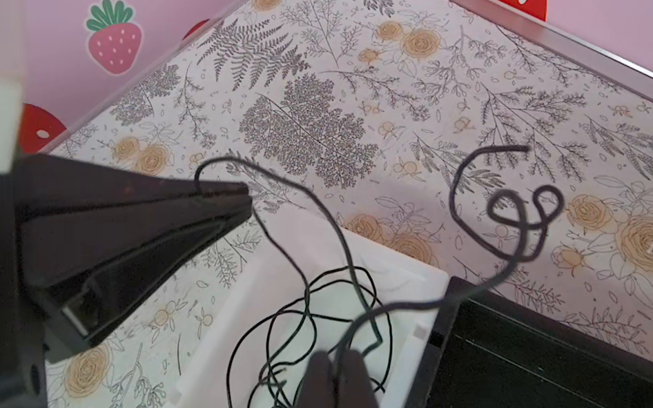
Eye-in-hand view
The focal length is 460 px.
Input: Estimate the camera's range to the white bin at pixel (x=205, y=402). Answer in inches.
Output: It's about 12 in away.
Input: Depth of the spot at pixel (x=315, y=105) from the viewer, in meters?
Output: It's 0.46 m away.
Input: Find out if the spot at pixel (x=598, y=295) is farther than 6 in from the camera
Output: yes
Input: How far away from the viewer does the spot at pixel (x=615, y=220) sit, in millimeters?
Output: Depth: 344 mm.
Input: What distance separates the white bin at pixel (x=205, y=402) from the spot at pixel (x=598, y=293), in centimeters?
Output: Around 26 cm, point to point.
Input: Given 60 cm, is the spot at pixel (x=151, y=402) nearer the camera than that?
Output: yes
